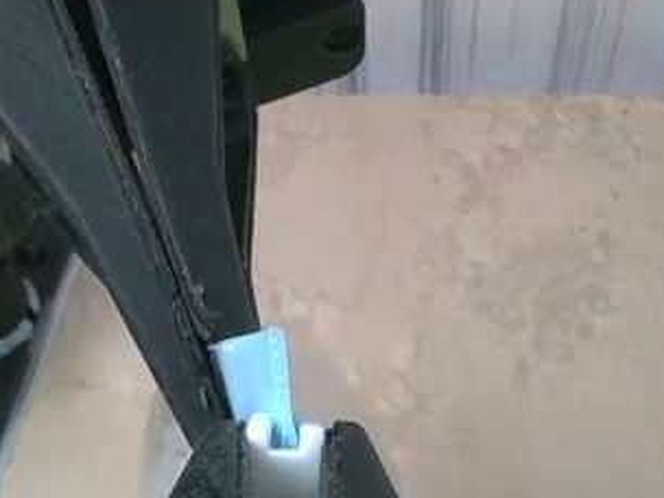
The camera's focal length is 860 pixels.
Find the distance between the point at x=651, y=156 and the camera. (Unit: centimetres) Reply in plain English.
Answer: The estimated depth of the point at x=651, y=156 from the camera is 65.5 centimetres.
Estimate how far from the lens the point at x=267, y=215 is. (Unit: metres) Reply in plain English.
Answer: The z-distance from the camera to the point at x=267, y=215 is 0.631 metres.
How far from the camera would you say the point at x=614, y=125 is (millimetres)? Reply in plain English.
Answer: The camera sees the point at x=614, y=125 at a depth of 681 millimetres.
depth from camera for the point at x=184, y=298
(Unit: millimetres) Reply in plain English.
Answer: The camera is separated from the point at x=184, y=298 by 102 millimetres.
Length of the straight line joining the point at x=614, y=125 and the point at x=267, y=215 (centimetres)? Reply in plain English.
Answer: The point at x=267, y=215 lies at a distance from the point at x=614, y=125 of about 28.1 centimetres.
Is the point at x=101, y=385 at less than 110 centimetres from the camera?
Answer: yes
